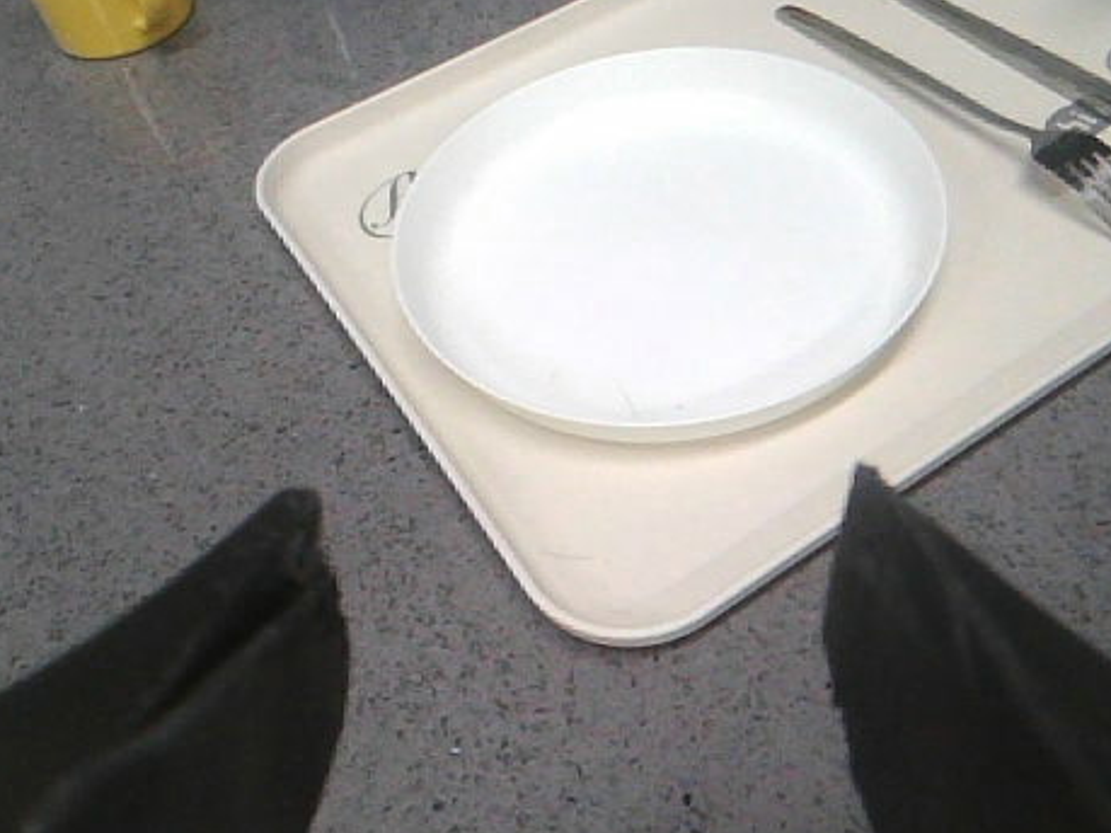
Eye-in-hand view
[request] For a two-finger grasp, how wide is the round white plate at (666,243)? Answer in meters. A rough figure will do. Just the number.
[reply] 0.18
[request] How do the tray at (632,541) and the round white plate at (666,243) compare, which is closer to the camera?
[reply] tray
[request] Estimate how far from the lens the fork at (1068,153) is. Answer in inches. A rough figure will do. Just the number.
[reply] 15
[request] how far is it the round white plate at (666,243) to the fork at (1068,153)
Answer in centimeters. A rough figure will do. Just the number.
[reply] 14
